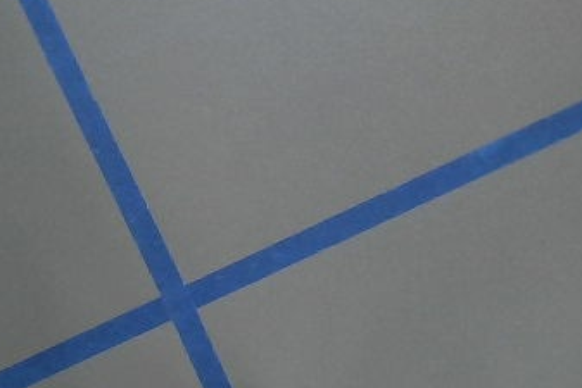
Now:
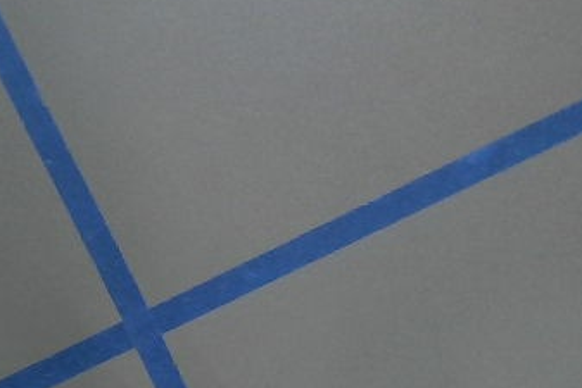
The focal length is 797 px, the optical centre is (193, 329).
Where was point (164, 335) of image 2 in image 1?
[199, 309]
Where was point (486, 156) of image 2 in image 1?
[495, 150]
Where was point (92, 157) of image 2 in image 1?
[136, 147]
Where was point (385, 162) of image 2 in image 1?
[403, 155]
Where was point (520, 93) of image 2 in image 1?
[527, 94]
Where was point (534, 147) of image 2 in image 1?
[539, 142]
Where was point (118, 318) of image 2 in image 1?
[157, 293]
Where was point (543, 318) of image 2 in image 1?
[546, 298]
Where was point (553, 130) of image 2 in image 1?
[557, 127]
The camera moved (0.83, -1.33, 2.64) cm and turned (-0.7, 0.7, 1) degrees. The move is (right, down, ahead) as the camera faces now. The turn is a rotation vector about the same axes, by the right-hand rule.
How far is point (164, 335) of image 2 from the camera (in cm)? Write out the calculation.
Match in image 1: (199, 309)
Lens distortion: small
Without the rotation = (199, 309) rotated by (0.7, -0.7, -1) degrees = (189, 299)
Shift in y = 299 - 335 = -36 px
Pixels from centre = 299 - 329 = -30 px
Depth = (focal length * move down - pixels from centre * move ahead) / shift = (797 * (-1.33) - (-30) * 2.64) / (-36) = (-1060.01 - (-79.2)) / (-36) = -980.81 / (-36) = 27.2 cm
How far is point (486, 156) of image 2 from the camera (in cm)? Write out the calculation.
Match in image 1: (495, 150)
Lens distortion: small
Without the rotation = (495, 150) rotated by (0.7, -0.7, -1) degrees = (482, 135)
Shift in y = 135 - 156 = -21 px
Pixels from centre = 135 - 329 = -194 px
Depth = (focal length * move down - pixels from centre * move ahead) / shift = (797 * (-1.33) - (-194) * 2.64) / (-21) = (-1060.01 - (-512.16)) / (-21) = -547.85 / (-21) = 26.1 cm
